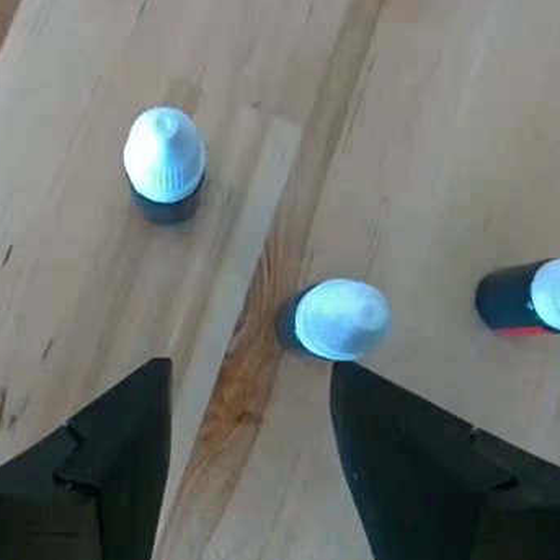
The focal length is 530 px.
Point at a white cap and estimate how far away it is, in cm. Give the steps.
Location: (164, 154)
Endpoints: (164, 106), (164, 201)
Size in the image = 201 - 106 = 95 px
True size ~ 2.1 cm
Depth = focal length * true size / size in the image = 530 * 2.1 / 95 = 11.7 cm
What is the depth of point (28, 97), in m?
0.148
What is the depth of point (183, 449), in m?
0.142
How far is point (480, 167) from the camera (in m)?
0.157
